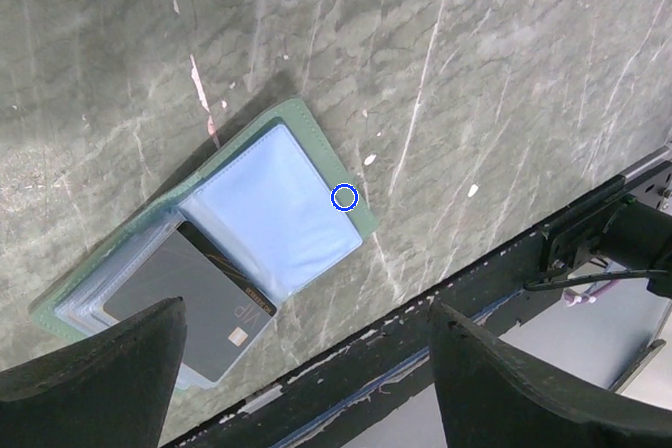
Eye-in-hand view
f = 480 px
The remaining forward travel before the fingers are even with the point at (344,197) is 11.0 cm.
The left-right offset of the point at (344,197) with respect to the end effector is 1.6 cm right.
